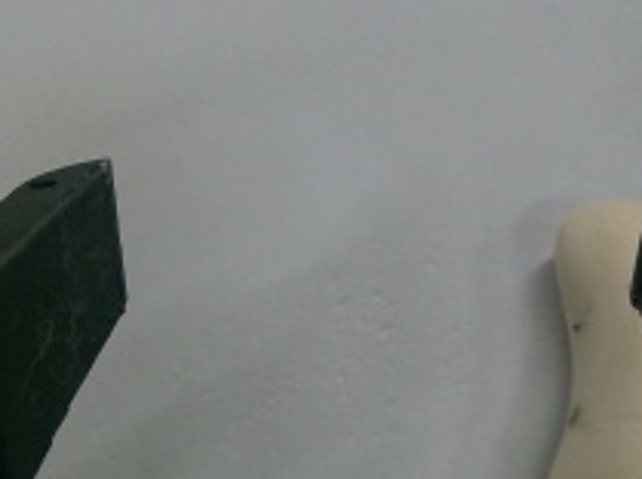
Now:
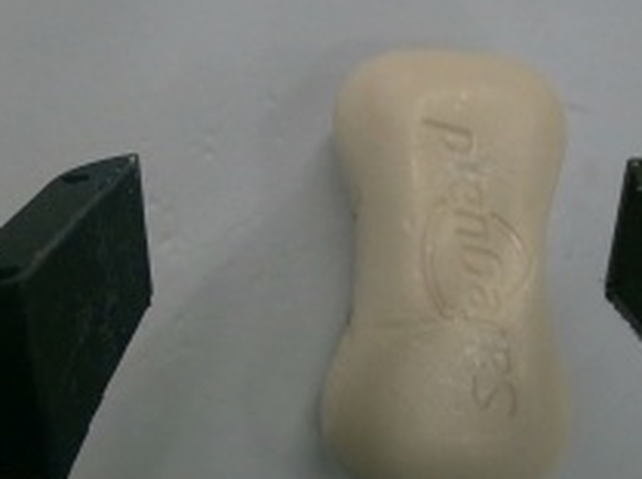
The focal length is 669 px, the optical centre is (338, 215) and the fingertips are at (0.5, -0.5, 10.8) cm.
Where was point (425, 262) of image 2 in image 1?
out of view
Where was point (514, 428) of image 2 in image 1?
out of view
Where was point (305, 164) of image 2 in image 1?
[516, 288]
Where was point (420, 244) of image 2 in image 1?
out of view
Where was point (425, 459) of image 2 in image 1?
out of view
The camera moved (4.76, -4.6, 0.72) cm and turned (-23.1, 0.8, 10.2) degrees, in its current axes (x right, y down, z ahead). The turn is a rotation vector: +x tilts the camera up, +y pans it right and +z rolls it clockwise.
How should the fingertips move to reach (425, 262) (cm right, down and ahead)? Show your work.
Same point in image 1: out of view, so can't triangulate
Estimated depth: about 12.8 cm
Right of the camera = (x - centre x) * depth / focal length = (425 - 338) * 12.8 / 669 = 1.7 cm
Down from the camera = (y - centre y) * depth / focal length = (262 - 215) * 12.8 / 669 = 0.9 cm
From the fingertips = (right, down, depth) - fingertips = (1.7, 0.9, 12.8) - (0.5, -0.5, 10.8) = (1.2, 1.4, 2.0) cm
Between the fingers? no
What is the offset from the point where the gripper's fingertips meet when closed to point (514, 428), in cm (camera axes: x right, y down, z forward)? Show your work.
Same point in image 1: out of view, so can't triangulate
Estimated depth: about 12.5 cm
Right of the camera = (x - centre x) * depth / focal length = (514 - 338) * 12.5 / 669 = 3.3 cm
Down from the camera = (y - centre y) * depth / focal length = (428 - 215) * 12.5 / 669 = 4.0 cm
From the fingertips = (right, down, depth) - fingertips = (3.3, 4.0, 12.5) - (0.5, -0.5, 10.8) = (2.8, 4.5, 1.7) cm
Between the fingers? no
